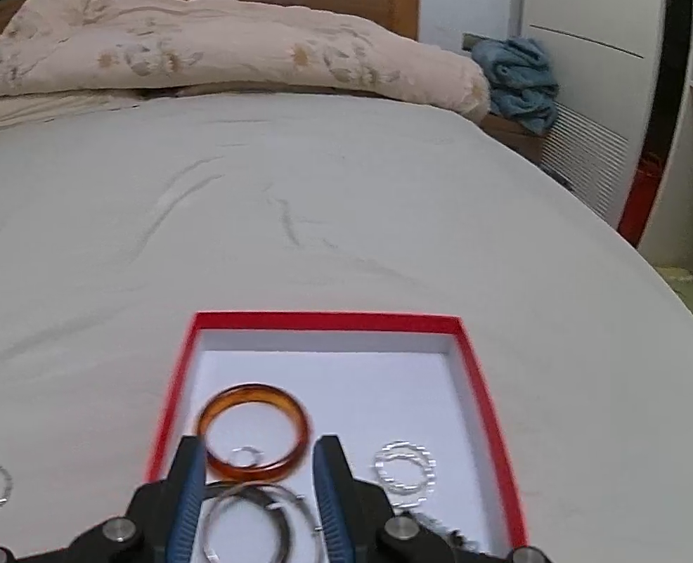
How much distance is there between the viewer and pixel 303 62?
1086mm

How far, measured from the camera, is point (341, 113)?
3.238ft

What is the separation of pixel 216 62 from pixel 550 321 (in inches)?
41.50

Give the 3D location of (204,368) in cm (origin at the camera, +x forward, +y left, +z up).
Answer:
(30.4, 10.5, -6.4)

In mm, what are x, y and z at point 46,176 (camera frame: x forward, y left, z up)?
(620, 520, 208)

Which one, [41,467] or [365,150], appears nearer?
[41,467]

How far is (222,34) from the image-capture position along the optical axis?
3.466 feet

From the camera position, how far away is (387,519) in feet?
0.27

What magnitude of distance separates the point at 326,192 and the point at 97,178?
370mm

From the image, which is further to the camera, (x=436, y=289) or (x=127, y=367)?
(x=436, y=289)

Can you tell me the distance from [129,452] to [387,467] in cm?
16.9

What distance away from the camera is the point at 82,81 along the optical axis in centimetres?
99.4

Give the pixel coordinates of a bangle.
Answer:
(254, 431)

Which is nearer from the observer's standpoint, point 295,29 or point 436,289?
point 436,289

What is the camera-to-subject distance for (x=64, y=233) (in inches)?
18.03

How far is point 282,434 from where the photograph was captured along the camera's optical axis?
0.27 m

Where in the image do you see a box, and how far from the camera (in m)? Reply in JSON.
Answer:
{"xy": [487, 419], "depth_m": 0.253}

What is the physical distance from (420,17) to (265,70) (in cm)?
85.0

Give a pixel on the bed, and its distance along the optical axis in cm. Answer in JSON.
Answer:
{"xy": [196, 228], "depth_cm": 48.2}

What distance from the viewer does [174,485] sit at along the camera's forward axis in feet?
0.27
